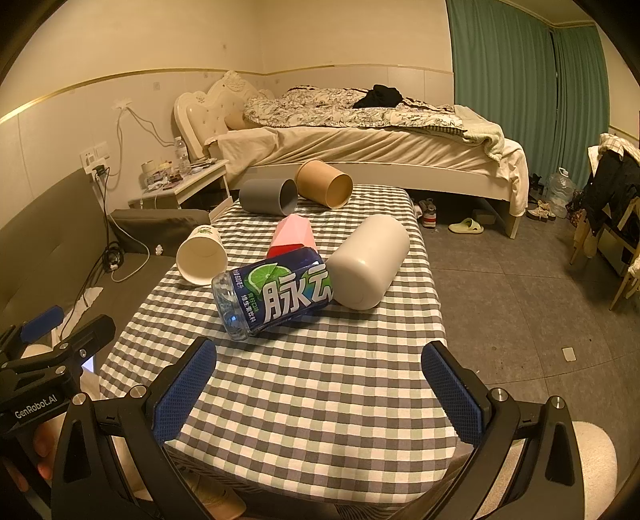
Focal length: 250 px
Point to a white paper cup.
Answer: (202, 256)
The cream cup at (367, 266) — depth, in millimetres? Leave out the unit.
Answer: 230
From the camera's point of view, which is nearer: the point at (396, 181) or the point at (180, 450)?
Answer: point at (180, 450)
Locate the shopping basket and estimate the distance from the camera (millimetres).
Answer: shopping basket not found
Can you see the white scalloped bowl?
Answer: no
How far back from the lens is the brown cup at (323, 181), in millimetres? Leave out the unit.
Answer: 430
The point at (354, 79) or the cut blue-label bottle cup at (276, 292): which one is farther away from the camera?
Answer: point at (354, 79)
